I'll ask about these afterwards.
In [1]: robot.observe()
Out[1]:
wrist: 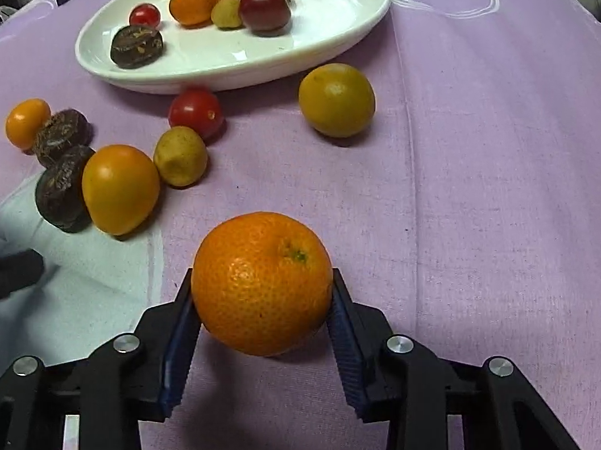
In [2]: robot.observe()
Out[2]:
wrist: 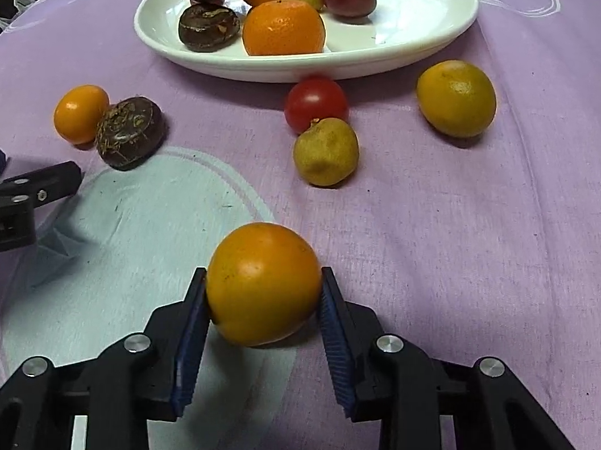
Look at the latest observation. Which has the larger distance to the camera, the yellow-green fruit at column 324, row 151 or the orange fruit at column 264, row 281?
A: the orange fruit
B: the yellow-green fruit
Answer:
B: the yellow-green fruit
